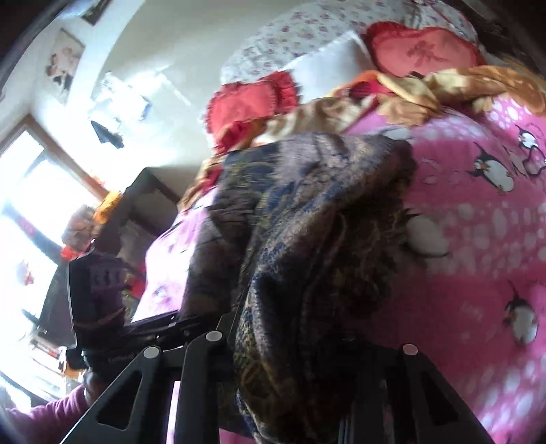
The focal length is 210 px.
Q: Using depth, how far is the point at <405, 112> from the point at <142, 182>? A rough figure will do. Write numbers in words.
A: one hundred eighty-five centimetres
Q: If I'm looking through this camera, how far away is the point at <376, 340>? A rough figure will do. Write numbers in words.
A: twelve centimetres
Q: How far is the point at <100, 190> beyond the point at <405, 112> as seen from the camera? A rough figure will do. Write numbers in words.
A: one hundred forty-five centimetres
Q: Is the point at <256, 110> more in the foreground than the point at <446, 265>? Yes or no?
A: no
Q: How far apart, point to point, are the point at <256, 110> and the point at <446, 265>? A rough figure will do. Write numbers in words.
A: sixty-seven centimetres
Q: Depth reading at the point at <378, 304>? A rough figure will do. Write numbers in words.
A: thirteen centimetres
